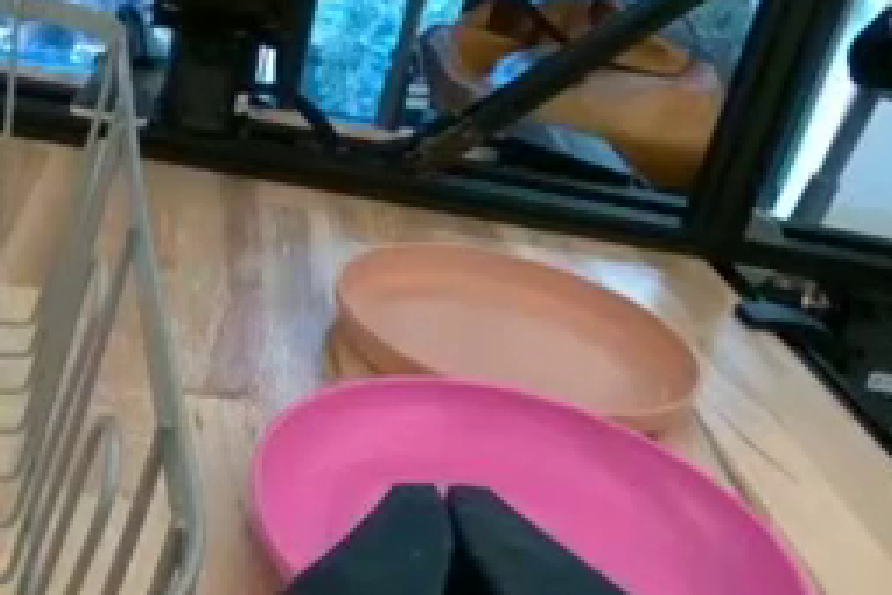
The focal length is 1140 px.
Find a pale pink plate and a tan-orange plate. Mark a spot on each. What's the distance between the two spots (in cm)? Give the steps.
Pale pink plate: pixel (631, 509), depth ≈ 43.8 cm
Tan-orange plate: pixel (470, 313), depth ≈ 59.3 cm
Gap across the image ≈ 8.9 cm
Depth gap = 59.3 − 43.8 = 15.5 cm
Distance = √(gap across the image² + depth gap²) = √(8.9² + 15.5²) = 17.9 cm
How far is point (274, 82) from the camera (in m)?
0.790
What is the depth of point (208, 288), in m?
0.563
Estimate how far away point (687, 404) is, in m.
0.518
